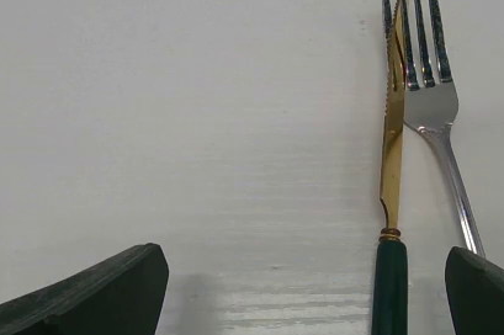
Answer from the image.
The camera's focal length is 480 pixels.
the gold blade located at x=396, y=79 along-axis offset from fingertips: 84 millimetres
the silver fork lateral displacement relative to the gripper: Right 53 millimetres
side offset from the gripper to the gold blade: Right 39 millimetres
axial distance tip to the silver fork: 73 millimetres
